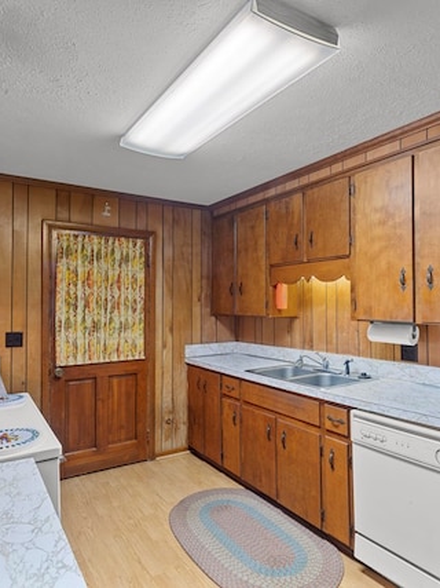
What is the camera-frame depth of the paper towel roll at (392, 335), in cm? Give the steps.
Edges: (366, 332), (419, 335)
Physical size across the view ≈ 32.0 cm
Size in pixels = √((419 - 366)² + (335 - 332)²) = 53 px
Focal length ≈ 410 px
Depth = focal length · physical size / size in pixels = 410 · 32.0 / 53 = 247.5 cm
